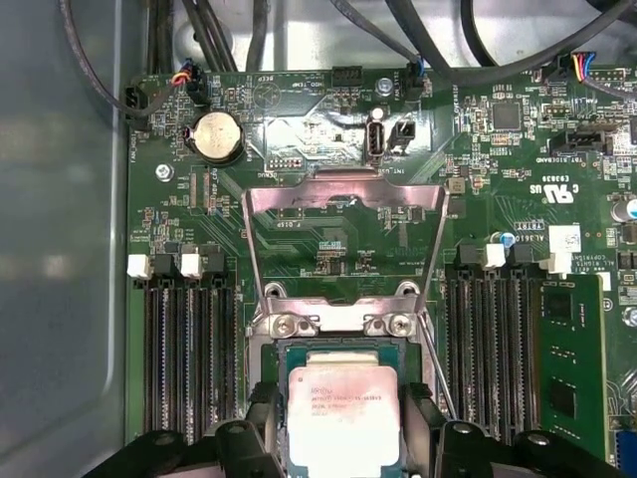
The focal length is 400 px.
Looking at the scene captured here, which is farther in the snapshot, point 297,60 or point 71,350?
point 297,60

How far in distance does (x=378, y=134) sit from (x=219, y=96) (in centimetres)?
7.1

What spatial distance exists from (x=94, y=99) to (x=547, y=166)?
185mm

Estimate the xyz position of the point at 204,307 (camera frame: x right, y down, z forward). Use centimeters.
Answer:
(-4.6, 2.6, 16.1)

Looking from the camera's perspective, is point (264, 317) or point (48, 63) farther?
point (264, 317)

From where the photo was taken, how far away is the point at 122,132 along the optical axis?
166 millimetres

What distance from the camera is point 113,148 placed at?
162 mm

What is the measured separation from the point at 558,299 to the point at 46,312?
175 millimetres

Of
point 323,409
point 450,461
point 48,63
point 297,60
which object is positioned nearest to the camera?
point 450,461

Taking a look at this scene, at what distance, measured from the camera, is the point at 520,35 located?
0.182 meters

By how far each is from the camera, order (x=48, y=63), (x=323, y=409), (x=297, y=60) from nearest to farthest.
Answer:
(x=48, y=63) → (x=323, y=409) → (x=297, y=60)

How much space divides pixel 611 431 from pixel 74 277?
0.706ft

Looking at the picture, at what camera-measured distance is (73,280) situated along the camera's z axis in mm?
136

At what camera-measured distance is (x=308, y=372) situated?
0.504 ft

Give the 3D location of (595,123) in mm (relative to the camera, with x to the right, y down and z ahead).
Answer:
(118, -50, 164)

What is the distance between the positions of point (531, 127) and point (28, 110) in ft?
0.605

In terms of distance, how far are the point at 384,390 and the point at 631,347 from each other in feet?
0.342

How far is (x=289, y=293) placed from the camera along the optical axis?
0.538ft

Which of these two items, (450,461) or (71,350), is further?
(71,350)

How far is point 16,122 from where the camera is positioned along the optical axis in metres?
0.111

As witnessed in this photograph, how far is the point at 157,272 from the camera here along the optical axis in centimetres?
15.0

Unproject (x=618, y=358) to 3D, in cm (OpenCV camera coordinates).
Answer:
(12.4, 4.7, 16.0)

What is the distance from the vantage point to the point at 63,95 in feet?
0.430
